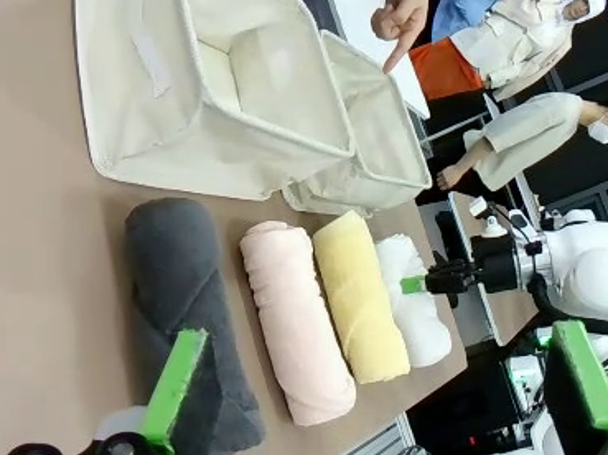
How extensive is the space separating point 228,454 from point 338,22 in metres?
1.093

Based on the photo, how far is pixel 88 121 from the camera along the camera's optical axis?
50.4 centimetres

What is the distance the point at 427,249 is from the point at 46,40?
92.8cm

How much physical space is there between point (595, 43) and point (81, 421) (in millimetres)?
4288

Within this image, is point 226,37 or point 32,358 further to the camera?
point 226,37

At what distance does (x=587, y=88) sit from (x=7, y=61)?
13.700 feet

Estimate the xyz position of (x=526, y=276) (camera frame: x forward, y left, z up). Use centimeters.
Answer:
(83.0, -32.2, -7.5)

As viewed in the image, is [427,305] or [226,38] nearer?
[226,38]

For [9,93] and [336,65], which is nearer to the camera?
[9,93]

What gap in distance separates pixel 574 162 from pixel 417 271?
352.7 centimetres

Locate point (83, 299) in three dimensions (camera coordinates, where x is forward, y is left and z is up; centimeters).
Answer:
(44.6, 17.3, -5.7)

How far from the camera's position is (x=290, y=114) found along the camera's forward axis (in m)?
0.714

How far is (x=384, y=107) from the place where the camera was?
3.276 feet

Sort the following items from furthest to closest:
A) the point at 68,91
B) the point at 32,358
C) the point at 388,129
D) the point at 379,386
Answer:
the point at 388,129 → the point at 379,386 → the point at 68,91 → the point at 32,358

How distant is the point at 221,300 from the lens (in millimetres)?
483

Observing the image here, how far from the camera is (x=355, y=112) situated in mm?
1011

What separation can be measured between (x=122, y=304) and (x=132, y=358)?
0.149ft

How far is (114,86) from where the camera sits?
0.500 m

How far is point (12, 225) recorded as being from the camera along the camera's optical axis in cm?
40.6

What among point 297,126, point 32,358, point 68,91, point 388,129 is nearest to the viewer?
point 32,358

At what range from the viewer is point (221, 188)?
2.104ft

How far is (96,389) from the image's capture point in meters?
0.424

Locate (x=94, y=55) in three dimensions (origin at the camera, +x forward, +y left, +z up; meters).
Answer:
(0.511, 0.195, 0.153)
